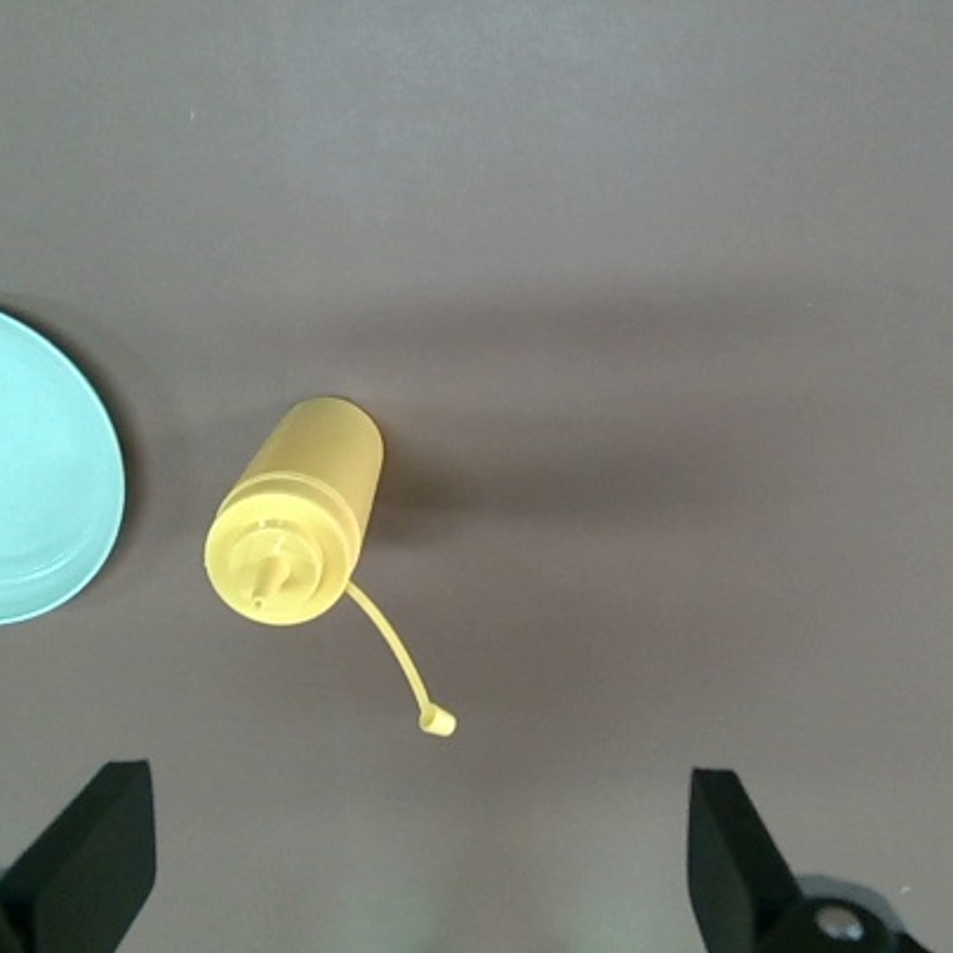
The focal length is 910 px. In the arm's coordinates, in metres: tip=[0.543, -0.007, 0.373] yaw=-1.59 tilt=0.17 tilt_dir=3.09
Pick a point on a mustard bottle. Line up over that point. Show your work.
Mustard bottle: at (300, 518)
Where the gripper would land: (468, 377)
Error right in the image ≈ -0.067 m
Error up in the image ≈ -0.027 m
Image right, in the arm's axes = (cos(yaw), sin(yaw)) = (cos(-1.59), sin(-1.59)) = (-0.019, -1.000)
Image up, in the arm's axes = (-sin(yaw), cos(yaw)) = (1.000, -0.019)
Move = error right × image right + error up × image up = -0.067 × (-0.019, -1.000) + (-0.027) × (1.000, -0.019) = (-0.026, 0.068) m
Target = tip + move = (0.543, -0.007) + (-0.026, 0.068) = (0.517, 0.061) m
Distance to move = √((-0.026)² + 0.068²) = 0.073 m
Lined up before the move (within 0.02 m)? 0.073 ≥ 0.02, so no
